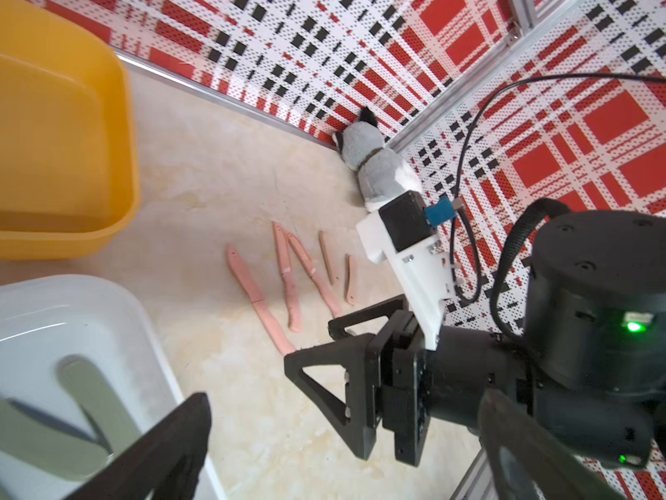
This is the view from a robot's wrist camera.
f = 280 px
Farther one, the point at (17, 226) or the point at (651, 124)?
the point at (651, 124)
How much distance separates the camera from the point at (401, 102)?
712 millimeters
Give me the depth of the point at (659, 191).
468 millimeters
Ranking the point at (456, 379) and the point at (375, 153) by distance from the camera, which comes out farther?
the point at (375, 153)
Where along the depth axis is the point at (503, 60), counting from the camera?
629 millimeters
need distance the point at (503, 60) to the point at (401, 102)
238 millimeters
